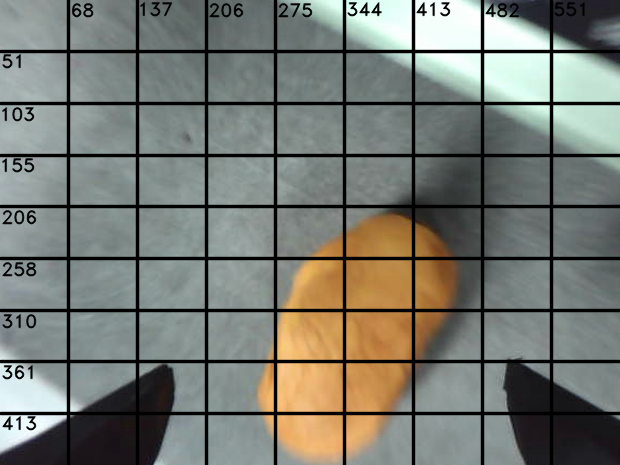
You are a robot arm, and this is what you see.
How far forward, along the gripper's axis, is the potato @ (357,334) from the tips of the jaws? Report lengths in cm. 3.2 centimetres
